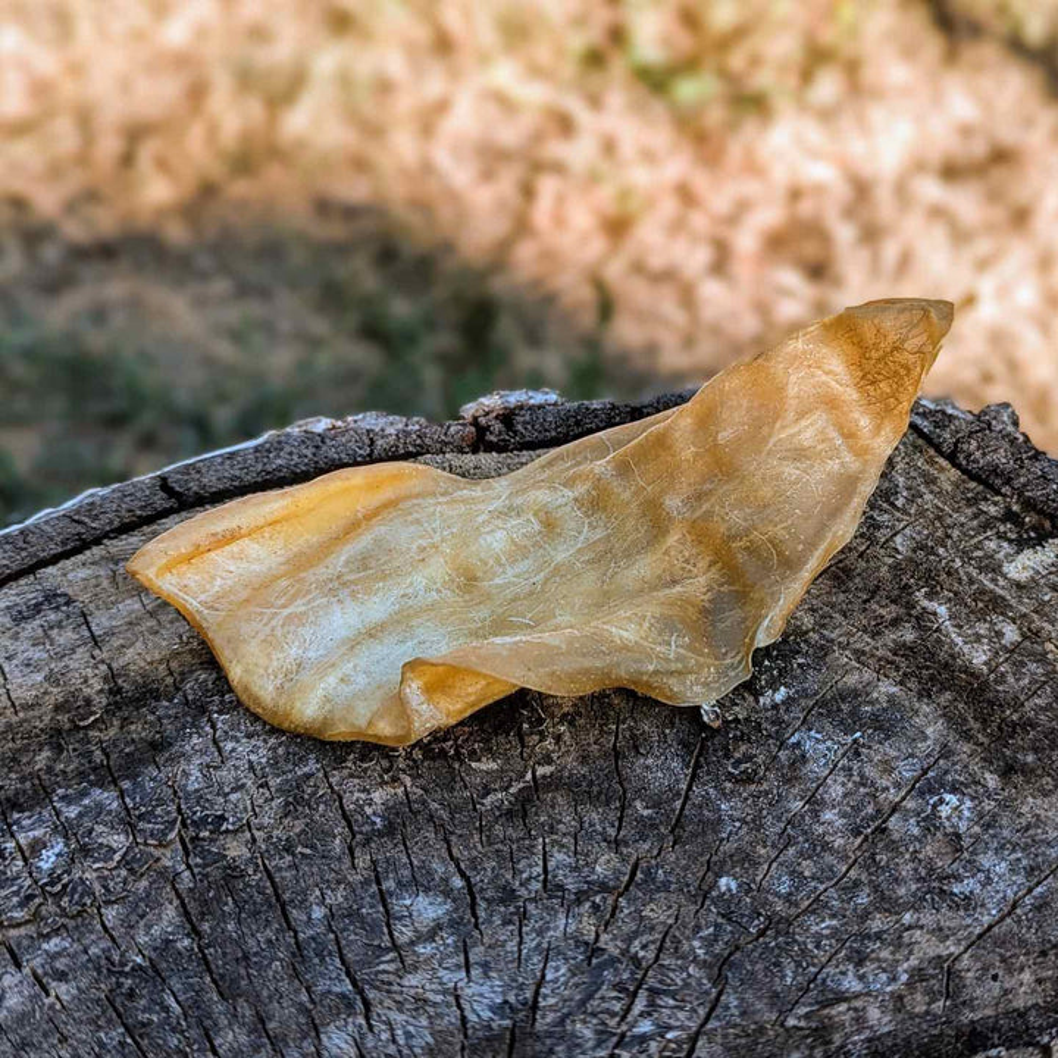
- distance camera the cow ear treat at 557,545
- about 37.9 centimeters
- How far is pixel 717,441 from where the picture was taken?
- about 37.7 centimeters
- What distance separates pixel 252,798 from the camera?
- about 33.7 centimeters
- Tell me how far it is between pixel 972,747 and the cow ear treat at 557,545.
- about 8.5 centimeters
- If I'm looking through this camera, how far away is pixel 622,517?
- about 37.9 centimeters
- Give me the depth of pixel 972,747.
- about 34.5 centimeters
